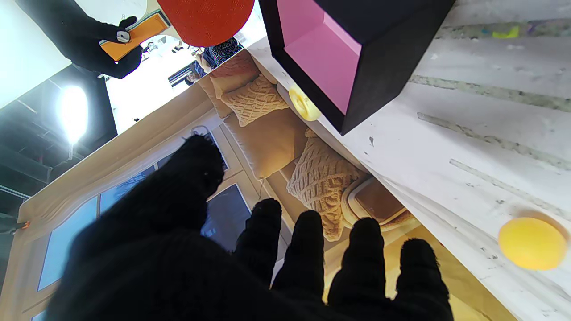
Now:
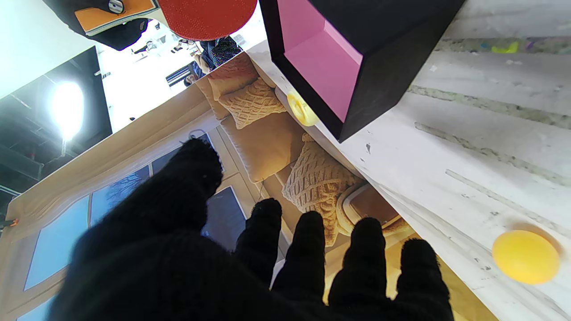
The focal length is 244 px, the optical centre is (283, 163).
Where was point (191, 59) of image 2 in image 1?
[192, 59]
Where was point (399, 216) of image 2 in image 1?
[404, 209]
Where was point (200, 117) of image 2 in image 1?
[204, 115]
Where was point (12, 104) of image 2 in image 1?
[19, 109]
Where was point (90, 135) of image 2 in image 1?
[95, 138]
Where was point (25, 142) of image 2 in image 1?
[33, 147]
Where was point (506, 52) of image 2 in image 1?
[507, 37]
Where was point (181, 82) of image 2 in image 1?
[183, 82]
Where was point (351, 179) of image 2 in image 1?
[356, 174]
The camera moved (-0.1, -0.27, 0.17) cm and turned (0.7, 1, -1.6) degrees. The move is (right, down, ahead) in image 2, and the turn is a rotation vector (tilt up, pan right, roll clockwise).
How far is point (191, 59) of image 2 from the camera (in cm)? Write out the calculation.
In image 1: (192, 59)
Lens distortion: small
With the camera's turn undone = (192, 59) rotated by (-0.7, -1, 1.6) degrees = (191, 59)
Shift in x = 191 - 191 = 0 px, too small to triangulate
Estimated depth: about 402.0 cm
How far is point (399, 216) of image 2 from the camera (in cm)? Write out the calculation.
In image 1: (404, 209)
Lens distortion: small
With the camera's turn undone = (404, 209) rotated by (-0.7, -1, 1.6) degrees = (398, 215)
Shift in x = 398 - 399 = -1 px, too small to triangulate
Estimated depth: about 51.4 cm
